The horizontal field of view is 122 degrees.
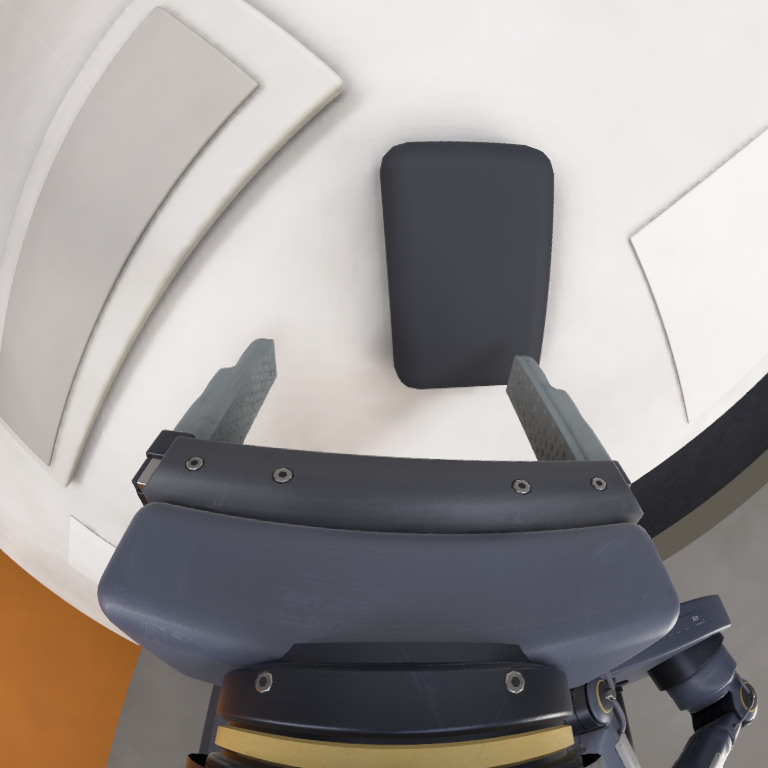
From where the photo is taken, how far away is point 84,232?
0.519ft

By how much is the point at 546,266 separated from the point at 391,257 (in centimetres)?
8.1

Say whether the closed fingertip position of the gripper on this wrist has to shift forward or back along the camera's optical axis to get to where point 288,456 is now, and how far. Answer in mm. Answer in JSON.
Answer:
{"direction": "back", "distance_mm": 88}

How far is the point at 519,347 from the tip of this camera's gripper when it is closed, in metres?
0.08

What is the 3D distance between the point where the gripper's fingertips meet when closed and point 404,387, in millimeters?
77

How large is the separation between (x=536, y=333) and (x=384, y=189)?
0.11 m

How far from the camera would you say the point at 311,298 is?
0.682 ft

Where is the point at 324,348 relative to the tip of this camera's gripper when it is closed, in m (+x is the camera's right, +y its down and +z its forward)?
(-0.042, -0.014, 0.062)

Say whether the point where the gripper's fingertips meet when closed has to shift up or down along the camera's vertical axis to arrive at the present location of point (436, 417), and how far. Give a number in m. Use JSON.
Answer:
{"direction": "down", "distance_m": 0.032}

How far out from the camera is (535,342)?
188 millimetres

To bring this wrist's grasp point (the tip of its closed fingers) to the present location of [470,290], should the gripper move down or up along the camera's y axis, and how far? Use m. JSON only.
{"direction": "up", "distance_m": 0.038}

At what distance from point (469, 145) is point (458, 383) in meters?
0.13

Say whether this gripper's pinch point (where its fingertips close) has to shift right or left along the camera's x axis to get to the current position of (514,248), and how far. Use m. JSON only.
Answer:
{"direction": "right", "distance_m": 0.060}

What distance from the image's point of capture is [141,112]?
0.409ft

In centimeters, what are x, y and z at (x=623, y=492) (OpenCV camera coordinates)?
(5.6, 2.5, 6.9)

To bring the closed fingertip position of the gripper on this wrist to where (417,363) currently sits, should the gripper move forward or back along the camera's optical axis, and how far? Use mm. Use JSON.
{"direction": "forward", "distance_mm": 32}

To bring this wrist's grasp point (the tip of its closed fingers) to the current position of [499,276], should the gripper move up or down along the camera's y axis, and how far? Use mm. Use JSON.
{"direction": "up", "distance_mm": 45}

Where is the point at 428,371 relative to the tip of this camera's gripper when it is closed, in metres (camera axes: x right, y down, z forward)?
(0.020, 0.002, 0.034)

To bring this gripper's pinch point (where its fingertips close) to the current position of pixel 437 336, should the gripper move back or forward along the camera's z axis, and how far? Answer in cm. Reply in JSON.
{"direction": "forward", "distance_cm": 2.3}

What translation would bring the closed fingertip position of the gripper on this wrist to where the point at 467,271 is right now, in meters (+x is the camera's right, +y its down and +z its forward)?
(0.036, -0.047, 0.005)
